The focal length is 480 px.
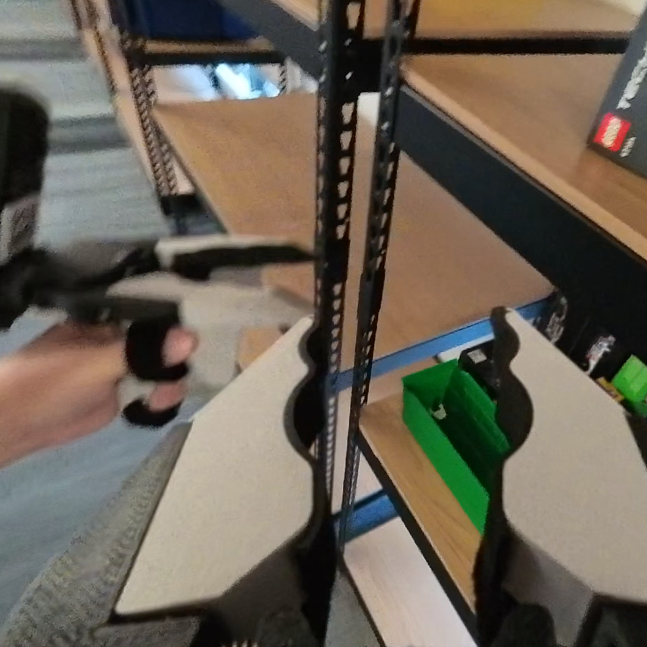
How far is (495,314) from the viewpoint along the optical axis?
12.6cm

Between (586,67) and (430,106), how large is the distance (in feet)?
0.75

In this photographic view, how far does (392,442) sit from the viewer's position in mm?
749

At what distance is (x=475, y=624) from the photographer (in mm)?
563

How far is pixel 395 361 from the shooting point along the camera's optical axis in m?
0.92

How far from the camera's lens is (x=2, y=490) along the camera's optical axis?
143.7 cm

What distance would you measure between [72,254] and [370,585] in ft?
3.55

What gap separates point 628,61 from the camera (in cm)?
28.8

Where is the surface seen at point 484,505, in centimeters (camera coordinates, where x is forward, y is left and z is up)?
(58.6, -21.9, -24.1)

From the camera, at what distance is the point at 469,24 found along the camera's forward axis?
1.876ft

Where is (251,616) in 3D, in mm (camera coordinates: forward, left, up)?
(66, 9, -40)

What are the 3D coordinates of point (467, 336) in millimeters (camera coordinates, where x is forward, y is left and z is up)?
(977, -321, -30)

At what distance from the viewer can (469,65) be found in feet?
1.47

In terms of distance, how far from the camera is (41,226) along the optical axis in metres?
2.33
